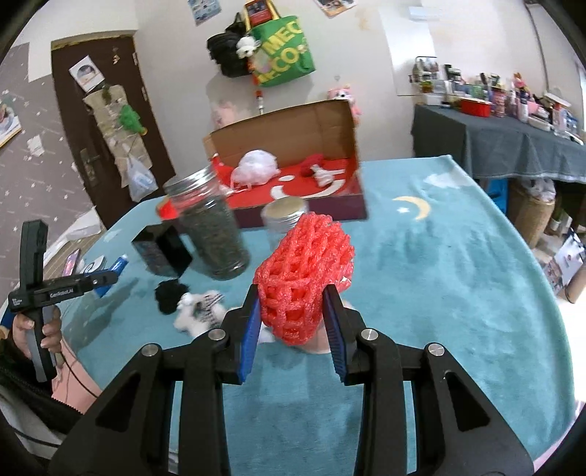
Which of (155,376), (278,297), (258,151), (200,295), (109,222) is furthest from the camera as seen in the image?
(109,222)

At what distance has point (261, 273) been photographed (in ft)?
0.380

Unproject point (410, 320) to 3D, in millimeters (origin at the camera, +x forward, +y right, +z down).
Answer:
(156, 97, 70)

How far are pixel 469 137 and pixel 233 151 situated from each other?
72.9 cm

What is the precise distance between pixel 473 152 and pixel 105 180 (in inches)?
74.48

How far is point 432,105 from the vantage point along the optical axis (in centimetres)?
88.6

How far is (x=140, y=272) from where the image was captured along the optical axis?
318 mm

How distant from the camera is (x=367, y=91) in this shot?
3.481 feet

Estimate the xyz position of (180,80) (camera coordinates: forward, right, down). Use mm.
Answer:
(1220, -806, -1119)

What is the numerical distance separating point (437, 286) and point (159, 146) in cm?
196.4

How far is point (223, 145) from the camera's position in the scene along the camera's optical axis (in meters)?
0.538

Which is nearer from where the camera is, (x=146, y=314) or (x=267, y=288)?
(x=267, y=288)

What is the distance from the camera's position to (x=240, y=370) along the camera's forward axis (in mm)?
61

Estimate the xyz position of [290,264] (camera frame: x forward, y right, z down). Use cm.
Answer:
(11.5, 0.0, 1.6)

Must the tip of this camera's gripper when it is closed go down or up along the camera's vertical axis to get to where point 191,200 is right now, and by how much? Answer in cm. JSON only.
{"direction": "up", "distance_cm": 6.8}

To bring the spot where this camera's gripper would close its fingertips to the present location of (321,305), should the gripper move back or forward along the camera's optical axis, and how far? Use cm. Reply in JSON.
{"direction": "back", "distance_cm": 2.4}

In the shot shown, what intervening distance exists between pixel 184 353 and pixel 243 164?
440mm

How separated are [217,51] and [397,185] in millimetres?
1210

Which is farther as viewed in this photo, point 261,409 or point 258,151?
point 258,151

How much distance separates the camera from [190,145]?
1.547 metres

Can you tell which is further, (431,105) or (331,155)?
(431,105)

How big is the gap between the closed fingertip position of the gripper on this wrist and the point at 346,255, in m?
0.040

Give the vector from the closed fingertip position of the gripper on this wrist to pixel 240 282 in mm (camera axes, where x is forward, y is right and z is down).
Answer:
(121, -59, 19)

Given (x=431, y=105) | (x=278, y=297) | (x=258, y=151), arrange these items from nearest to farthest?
(x=278, y=297) < (x=258, y=151) < (x=431, y=105)

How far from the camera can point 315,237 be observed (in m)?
0.127

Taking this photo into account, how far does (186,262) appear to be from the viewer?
298 mm
